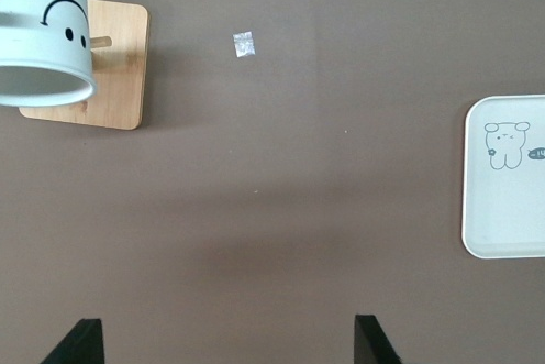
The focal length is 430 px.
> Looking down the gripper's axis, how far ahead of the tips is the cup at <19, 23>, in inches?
roughly 4.8 inches
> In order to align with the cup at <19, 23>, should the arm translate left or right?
left
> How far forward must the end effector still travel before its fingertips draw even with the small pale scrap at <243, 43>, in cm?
roughly 40.4 centimetres
